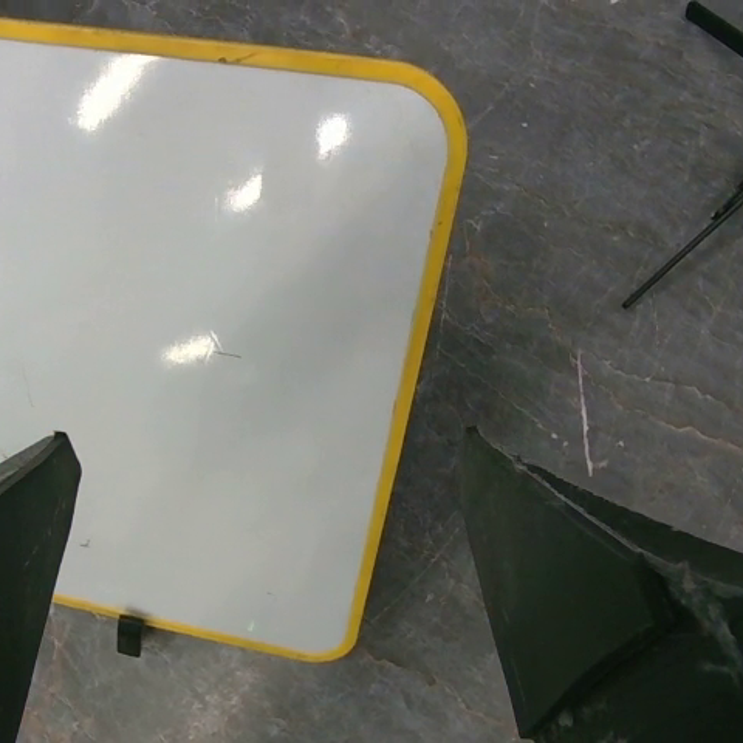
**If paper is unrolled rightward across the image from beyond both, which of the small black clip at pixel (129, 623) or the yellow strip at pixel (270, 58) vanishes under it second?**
the yellow strip

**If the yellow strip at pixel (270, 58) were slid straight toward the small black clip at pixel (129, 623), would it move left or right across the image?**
left

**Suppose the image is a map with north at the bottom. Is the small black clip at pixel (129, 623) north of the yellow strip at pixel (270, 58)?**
yes

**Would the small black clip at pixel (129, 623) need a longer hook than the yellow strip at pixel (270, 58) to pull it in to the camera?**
yes

